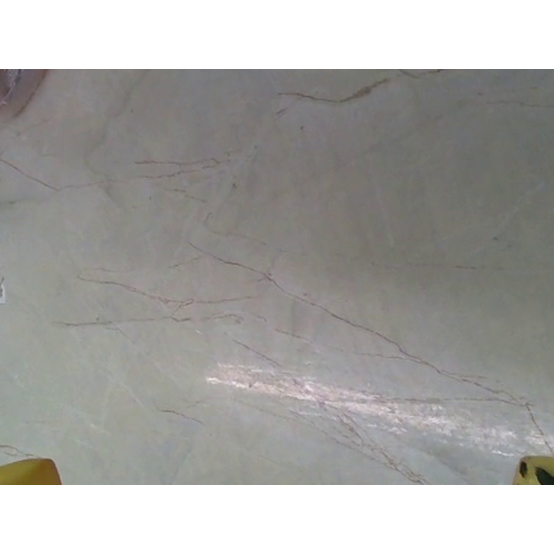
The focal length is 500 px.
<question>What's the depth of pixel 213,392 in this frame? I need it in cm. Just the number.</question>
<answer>16.5</answer>
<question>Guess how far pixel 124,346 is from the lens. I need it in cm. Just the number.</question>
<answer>17.8</answer>
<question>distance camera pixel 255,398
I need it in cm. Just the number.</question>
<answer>15.8</answer>
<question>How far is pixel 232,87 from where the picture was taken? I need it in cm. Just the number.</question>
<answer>14.3</answer>
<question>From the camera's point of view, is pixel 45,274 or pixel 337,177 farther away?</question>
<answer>pixel 45,274</answer>
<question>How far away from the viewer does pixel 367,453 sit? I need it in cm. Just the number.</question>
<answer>14.5</answer>
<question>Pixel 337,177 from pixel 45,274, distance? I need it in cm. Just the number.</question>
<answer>11.8</answer>
